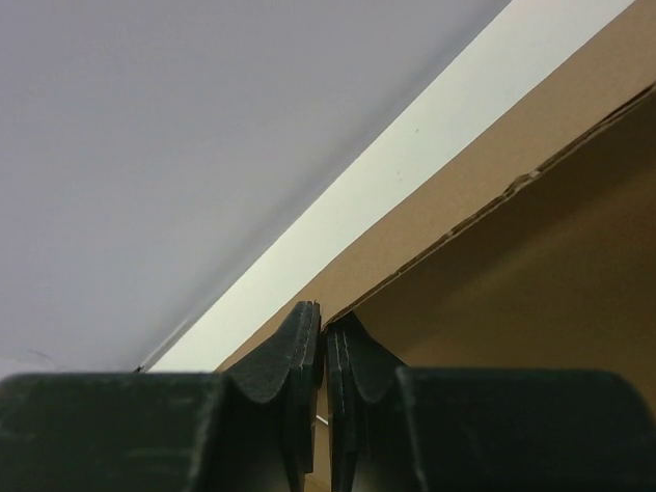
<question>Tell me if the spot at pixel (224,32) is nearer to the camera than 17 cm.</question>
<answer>no</answer>
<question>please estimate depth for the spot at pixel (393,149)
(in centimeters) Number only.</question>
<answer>50.6</answer>
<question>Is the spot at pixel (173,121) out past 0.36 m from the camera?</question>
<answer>yes</answer>
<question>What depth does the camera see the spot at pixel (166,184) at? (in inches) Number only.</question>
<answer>21.3</answer>
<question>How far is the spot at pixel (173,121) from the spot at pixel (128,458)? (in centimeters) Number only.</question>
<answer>51.3</answer>
